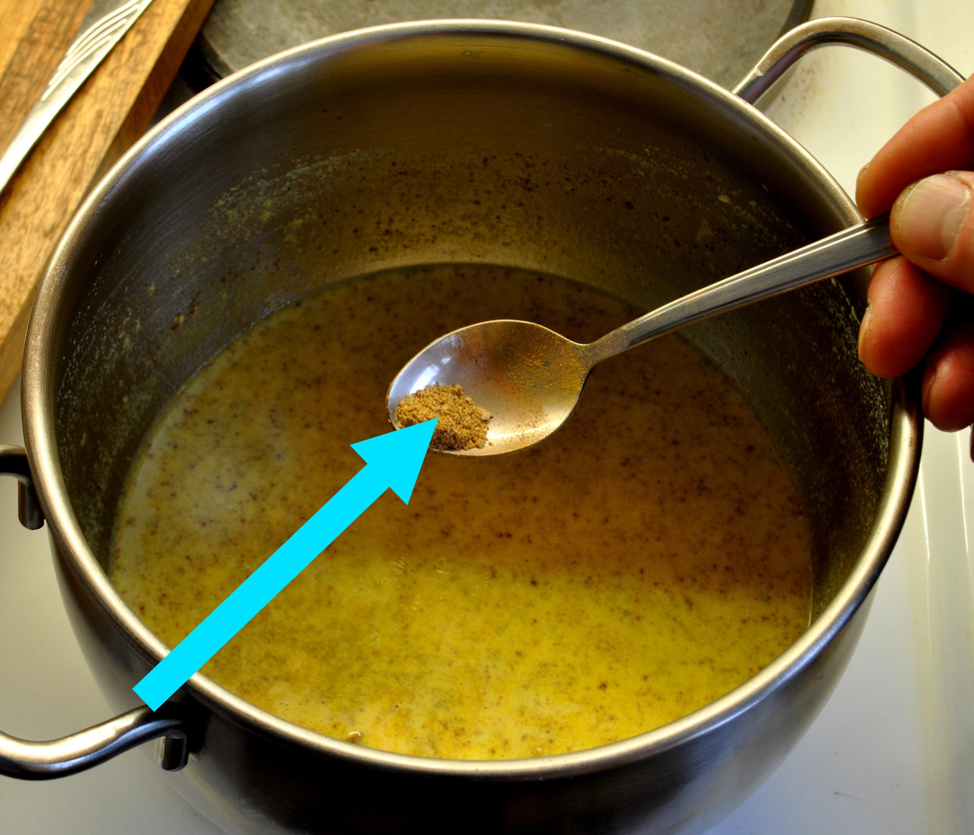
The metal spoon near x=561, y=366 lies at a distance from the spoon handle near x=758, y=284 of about 6 centimeters.
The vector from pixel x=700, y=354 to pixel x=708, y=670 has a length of 10 centimeters.
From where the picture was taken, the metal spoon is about 36 centimeters away.
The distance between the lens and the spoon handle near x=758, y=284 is 32 centimeters.
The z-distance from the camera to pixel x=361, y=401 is 39 centimeters.
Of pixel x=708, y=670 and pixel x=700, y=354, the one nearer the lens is pixel x=708, y=670.
